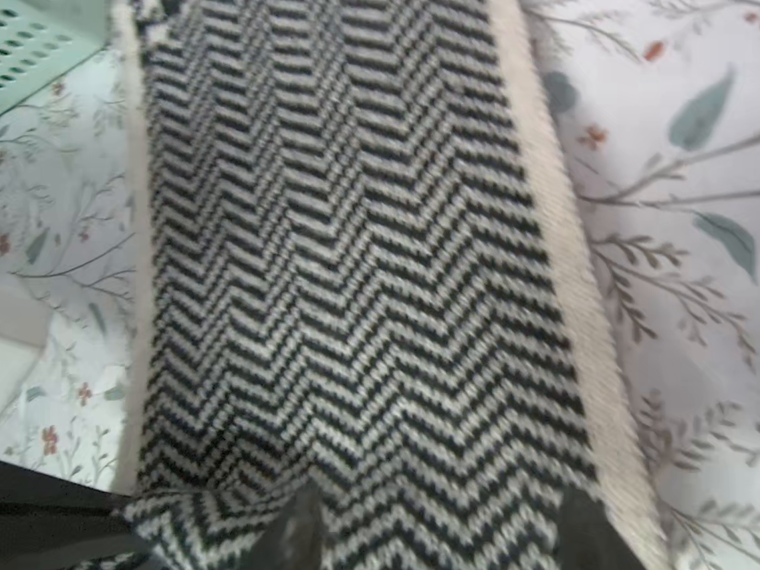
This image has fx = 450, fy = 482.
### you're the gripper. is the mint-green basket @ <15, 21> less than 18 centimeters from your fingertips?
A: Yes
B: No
B

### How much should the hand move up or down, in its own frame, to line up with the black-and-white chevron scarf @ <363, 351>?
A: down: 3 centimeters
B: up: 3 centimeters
A

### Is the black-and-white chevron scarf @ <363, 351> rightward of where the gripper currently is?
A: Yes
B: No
B

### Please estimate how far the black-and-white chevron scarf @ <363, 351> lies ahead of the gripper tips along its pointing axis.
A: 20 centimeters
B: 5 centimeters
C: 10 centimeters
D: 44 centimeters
C

